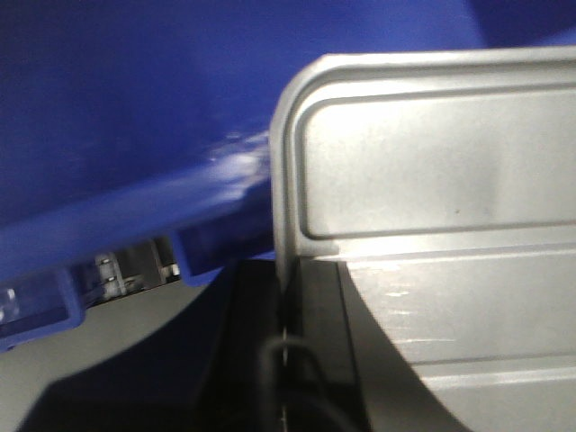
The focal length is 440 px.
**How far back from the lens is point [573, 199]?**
It's 5.1 inches away.

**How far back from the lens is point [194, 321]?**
It's 3.2 inches away.

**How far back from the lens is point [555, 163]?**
It's 4.7 inches away.

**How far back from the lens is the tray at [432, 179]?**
It's 4.6 inches away.

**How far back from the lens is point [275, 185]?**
It's 4.4 inches away.

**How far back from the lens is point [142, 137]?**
It's 11.9 inches away.

